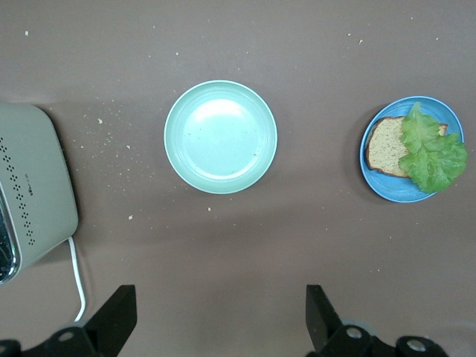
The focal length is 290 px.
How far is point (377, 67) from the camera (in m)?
0.521
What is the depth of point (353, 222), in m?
0.576
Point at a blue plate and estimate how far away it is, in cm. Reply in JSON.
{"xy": [220, 135], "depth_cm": 52.3}
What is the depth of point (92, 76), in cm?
49.5
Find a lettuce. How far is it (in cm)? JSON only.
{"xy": [436, 158], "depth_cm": 52.6}
